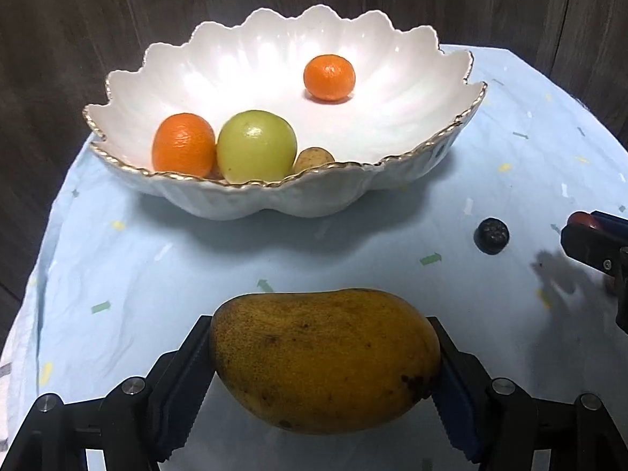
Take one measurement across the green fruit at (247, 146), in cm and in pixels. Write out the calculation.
Real size ≈ 4.6 cm
Opposite edges: (216, 148), (297, 145)
Apparent size = √((297 - 216)² + (148 - 145)²) = 81 px
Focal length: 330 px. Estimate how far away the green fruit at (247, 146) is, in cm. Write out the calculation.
Depth = focal length × real size / apparent size = 330 × 4.6 / 81 = 18.7 cm
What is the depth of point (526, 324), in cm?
14.4
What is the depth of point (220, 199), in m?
0.133
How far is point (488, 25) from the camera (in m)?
0.391
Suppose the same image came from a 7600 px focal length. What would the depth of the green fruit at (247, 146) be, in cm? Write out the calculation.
Depth = focal length × real size / apparent size = 7600 × 4.6 / 81 = 431.6 cm
